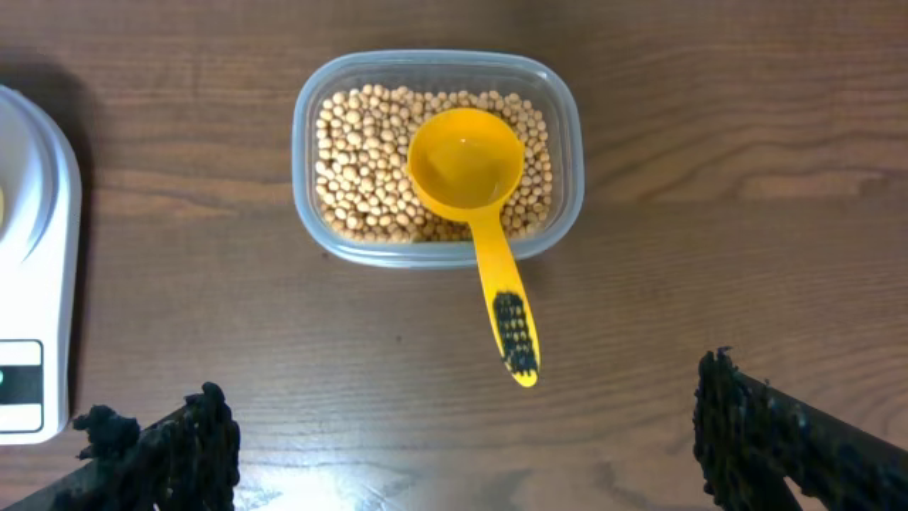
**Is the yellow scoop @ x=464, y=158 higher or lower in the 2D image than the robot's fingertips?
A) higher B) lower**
A

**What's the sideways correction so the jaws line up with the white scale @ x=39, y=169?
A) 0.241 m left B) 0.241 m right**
A

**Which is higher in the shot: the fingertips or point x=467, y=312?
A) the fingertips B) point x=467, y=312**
B

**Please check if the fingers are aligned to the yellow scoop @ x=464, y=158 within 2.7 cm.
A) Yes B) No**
A

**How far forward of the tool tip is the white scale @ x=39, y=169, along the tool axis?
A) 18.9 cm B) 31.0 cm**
A

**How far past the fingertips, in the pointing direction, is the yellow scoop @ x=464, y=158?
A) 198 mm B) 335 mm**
A

